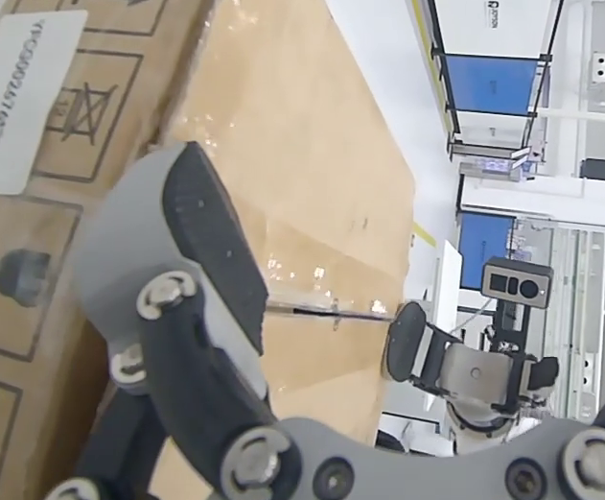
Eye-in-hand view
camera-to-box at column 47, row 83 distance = 12.9 cm
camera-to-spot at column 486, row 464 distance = 6.2 cm
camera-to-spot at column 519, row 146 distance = 540.7 cm
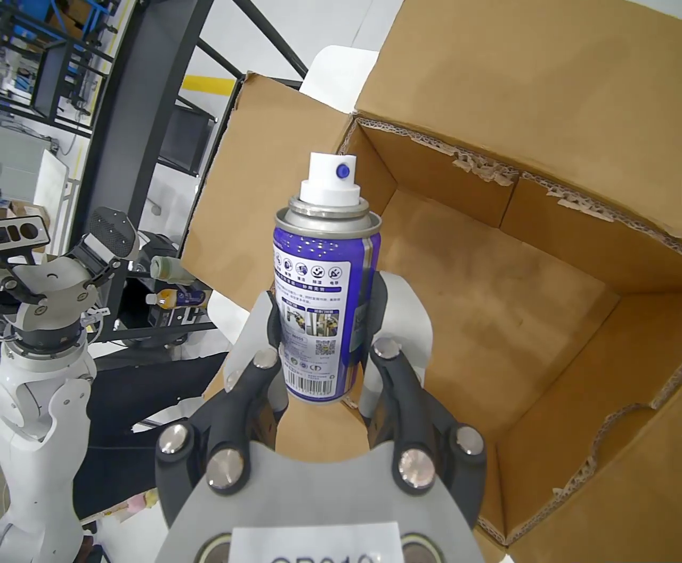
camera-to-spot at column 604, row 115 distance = 14.3 cm
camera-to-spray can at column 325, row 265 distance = 9.1 cm
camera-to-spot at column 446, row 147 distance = 20.0 cm
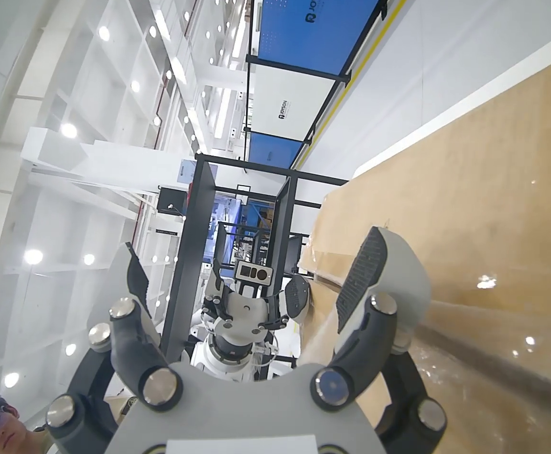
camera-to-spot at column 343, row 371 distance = 6.3 cm
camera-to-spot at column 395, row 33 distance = 170.5 cm
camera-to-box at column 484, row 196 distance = 11.2 cm
